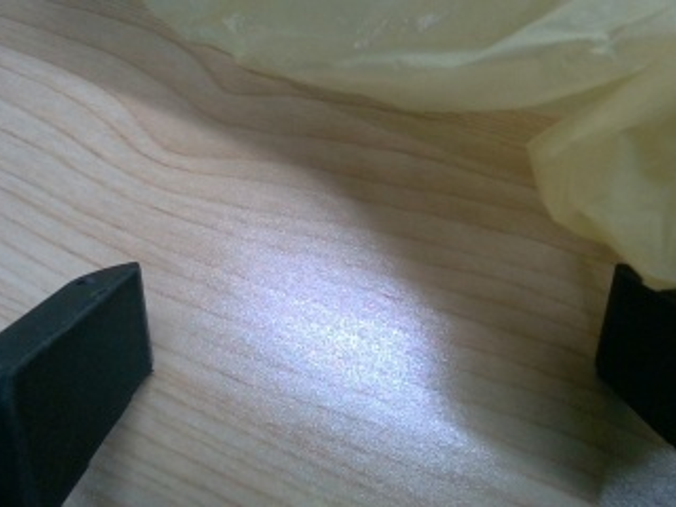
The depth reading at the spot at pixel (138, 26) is 0.143 meters.
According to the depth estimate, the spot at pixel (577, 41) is 0.083 meters from the camera.
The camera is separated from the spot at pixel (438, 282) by 0.106 meters.
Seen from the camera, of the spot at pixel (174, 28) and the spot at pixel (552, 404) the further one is the spot at pixel (174, 28).
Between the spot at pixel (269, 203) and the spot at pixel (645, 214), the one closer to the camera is the spot at pixel (645, 214).
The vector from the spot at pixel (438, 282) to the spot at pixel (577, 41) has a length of 0.054 meters.
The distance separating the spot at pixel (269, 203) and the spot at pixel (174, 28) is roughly 0.065 meters.
